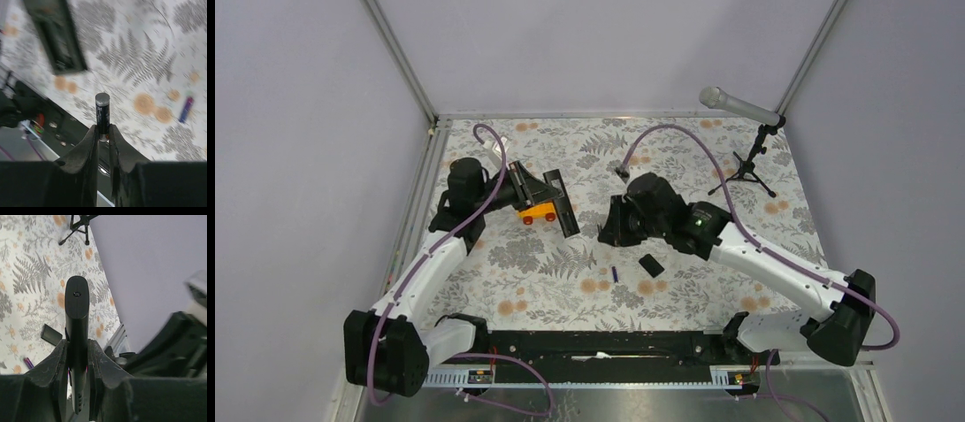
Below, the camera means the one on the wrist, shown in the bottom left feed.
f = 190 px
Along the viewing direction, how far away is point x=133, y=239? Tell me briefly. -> Point x=133, y=239 appears at a camera distance of 30.5in.
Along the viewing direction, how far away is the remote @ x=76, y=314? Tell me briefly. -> The remote @ x=76, y=314 appears at a camera distance of 4.0in.
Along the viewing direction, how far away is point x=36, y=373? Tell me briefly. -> Point x=36, y=373 appears at a camera distance of 3.0in.
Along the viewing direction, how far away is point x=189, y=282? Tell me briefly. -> Point x=189, y=282 appears at a camera distance of 9.3in.
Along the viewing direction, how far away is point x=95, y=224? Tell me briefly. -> Point x=95, y=224 appears at a camera distance of 31.5in.
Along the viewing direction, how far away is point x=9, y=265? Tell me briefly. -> Point x=9, y=265 appears at a camera distance of 14.9in.
